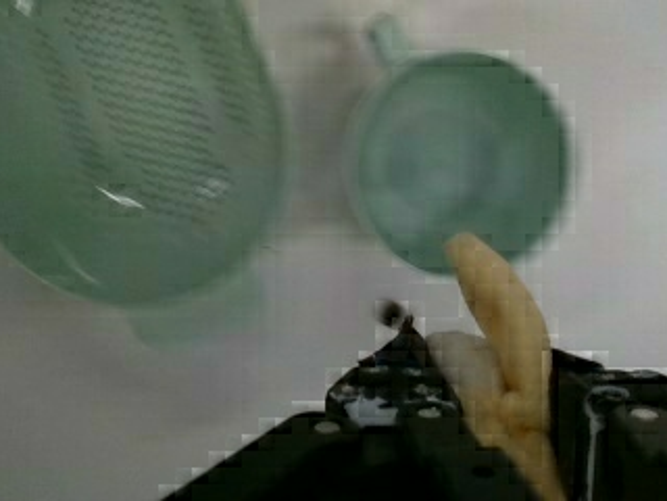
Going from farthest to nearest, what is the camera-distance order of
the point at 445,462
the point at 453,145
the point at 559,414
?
the point at 453,145
the point at 559,414
the point at 445,462

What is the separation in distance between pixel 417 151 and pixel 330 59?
80 millimetres

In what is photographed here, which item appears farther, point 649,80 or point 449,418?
point 649,80

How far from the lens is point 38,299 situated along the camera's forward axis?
16.02 inches

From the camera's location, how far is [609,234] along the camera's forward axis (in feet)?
1.340

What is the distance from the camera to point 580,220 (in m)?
0.409

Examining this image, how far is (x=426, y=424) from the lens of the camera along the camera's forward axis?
0.355ft

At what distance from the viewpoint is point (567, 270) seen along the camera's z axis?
0.408 meters

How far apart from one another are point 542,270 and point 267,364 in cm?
18.4

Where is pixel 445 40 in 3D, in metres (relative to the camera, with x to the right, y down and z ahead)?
(0.073, -0.137, 0.417)

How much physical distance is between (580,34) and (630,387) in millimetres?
350

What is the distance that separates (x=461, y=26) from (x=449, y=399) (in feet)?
1.140

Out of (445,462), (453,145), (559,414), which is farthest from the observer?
(453,145)

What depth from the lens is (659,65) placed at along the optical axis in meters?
0.414

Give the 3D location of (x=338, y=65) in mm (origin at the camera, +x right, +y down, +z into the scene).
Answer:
(3, -115, 401)

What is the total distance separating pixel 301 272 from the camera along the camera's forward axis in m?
0.408

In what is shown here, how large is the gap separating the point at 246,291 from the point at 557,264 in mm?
198

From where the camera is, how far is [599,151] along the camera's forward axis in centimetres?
41.0

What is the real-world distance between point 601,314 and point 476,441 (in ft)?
1.112

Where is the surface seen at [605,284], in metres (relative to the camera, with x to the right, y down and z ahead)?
(0.173, 0.022, 0.407)

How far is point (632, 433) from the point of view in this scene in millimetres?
111

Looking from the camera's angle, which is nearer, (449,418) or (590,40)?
(449,418)

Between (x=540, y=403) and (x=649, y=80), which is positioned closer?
(x=540, y=403)
